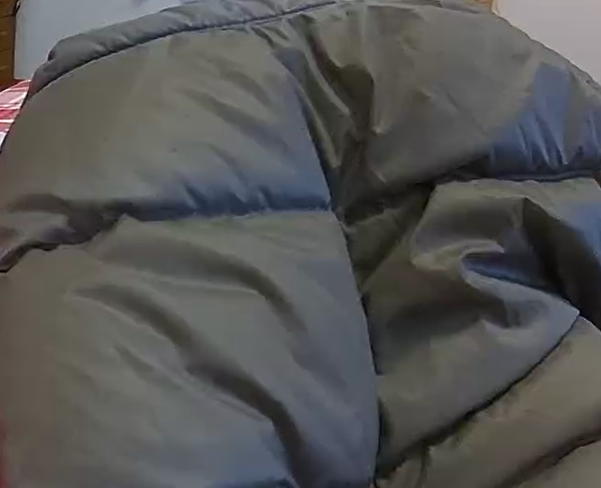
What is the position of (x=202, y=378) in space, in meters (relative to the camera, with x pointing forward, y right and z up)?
(0.086, -0.015, -0.021)

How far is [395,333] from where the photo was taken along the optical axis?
0.419ft

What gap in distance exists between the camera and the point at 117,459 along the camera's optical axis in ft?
0.239

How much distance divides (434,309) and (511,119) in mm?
56

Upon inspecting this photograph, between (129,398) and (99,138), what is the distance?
0.183 feet

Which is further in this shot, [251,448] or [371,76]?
[371,76]

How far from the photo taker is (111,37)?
0.131 m

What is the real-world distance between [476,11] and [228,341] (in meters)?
0.137

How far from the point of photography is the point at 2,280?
0.093m

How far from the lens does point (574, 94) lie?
159mm

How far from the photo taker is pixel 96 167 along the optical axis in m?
0.104

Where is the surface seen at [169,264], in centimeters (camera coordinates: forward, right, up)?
(9.5, -2.2, -0.3)

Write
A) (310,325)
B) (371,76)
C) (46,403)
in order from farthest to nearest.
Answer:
(371,76)
(310,325)
(46,403)

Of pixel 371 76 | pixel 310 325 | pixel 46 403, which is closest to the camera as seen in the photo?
pixel 46 403

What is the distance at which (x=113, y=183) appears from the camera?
0.101 metres

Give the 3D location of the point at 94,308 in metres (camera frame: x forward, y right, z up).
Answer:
(0.087, -0.033, -0.010)

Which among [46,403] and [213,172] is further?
[213,172]

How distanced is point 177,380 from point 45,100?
7.7 cm

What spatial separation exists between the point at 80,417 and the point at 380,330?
7.3cm

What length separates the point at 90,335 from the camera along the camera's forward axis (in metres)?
0.084

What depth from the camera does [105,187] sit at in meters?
0.100

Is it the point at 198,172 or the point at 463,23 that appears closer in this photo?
the point at 198,172

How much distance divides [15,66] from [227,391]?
248.8cm
